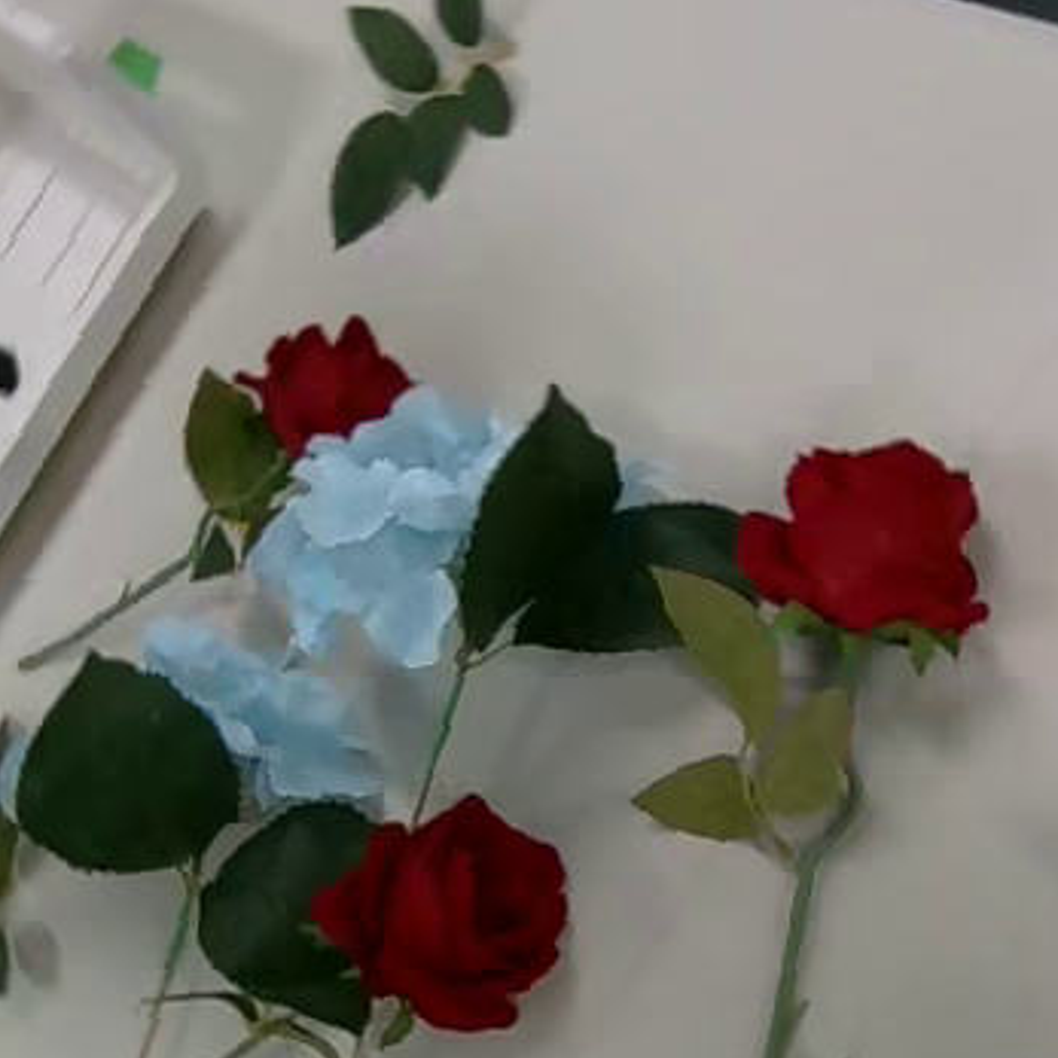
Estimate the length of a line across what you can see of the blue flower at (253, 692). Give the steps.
True span ≈ 10.2 cm
Opposite edges: (197, 623), (340, 798)
Apparent span = √((340 - 197)² + (798 - 623)²) = 226 px
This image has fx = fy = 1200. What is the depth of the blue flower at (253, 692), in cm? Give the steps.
Depth = focal length · true span / apparent span = 1200 · 10.2 / 226 = 54.2 cm
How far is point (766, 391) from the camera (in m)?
0.49
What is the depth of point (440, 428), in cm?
48.0
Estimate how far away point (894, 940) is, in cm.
41.7
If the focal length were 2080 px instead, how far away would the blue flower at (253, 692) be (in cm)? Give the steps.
Depth = focal length · true span / apparent span = 2080 · 10.2 / 226 = 93.9 cm
